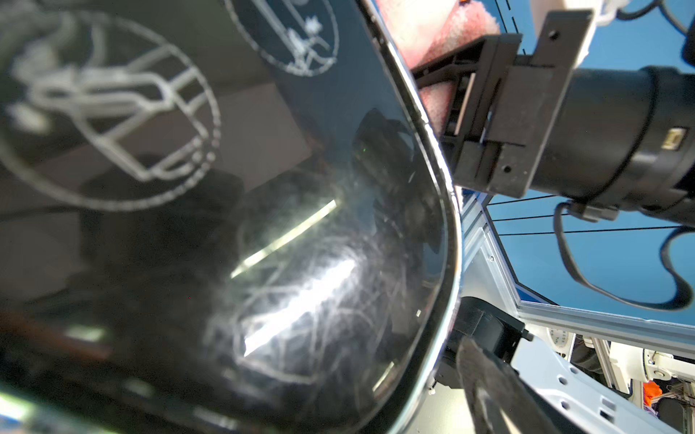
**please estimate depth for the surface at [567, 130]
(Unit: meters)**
Roughly 0.109 m

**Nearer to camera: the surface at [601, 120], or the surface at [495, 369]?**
The surface at [495, 369]

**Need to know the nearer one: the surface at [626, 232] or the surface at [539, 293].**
The surface at [626, 232]

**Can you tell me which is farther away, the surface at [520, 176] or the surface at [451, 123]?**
The surface at [451, 123]

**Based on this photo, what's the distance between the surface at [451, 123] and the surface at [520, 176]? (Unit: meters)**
Roughly 0.049 m

